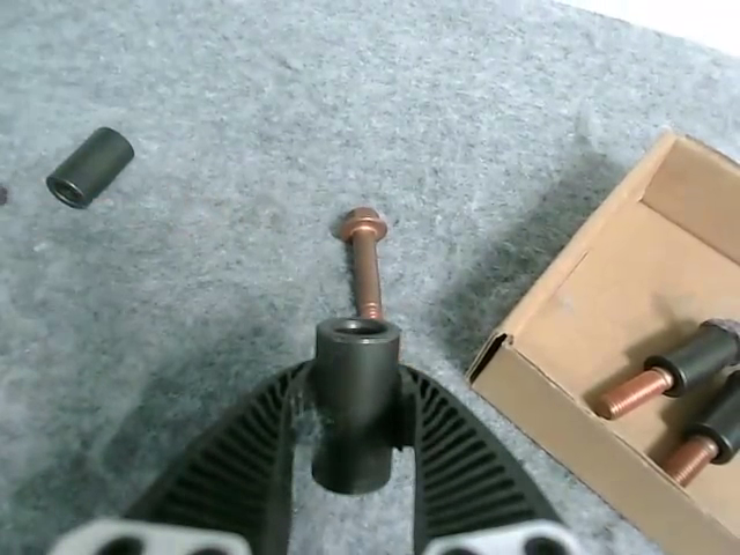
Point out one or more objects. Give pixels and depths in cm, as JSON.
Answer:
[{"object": "black sleeve", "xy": [356, 352], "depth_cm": 11.2}, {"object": "loose sleeve", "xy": [89, 167], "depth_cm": 20.8}, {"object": "cardboard box", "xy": [544, 347], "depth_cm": 20.8}]

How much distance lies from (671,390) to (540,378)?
0.238 feet

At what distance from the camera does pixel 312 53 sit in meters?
0.296

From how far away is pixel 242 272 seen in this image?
0.207m

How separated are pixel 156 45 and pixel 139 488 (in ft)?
0.745

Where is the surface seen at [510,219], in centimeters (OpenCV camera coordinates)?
(6.0, -2.8, 24.8)

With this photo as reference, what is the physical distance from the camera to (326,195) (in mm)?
237

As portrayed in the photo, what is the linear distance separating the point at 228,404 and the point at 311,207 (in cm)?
9.4

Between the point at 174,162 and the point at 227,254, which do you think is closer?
the point at 227,254

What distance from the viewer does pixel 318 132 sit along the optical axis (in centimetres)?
26.0

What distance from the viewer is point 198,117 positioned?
0.829 ft

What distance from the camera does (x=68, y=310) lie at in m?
0.186

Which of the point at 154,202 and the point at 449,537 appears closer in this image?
the point at 449,537

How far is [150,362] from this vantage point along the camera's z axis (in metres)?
0.180

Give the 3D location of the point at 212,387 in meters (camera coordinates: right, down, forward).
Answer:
(-0.059, 0.038, 0.179)

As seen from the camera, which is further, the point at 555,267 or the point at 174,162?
the point at 174,162

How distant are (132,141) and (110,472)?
14.7 cm

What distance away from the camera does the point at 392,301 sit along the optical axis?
0.690ft
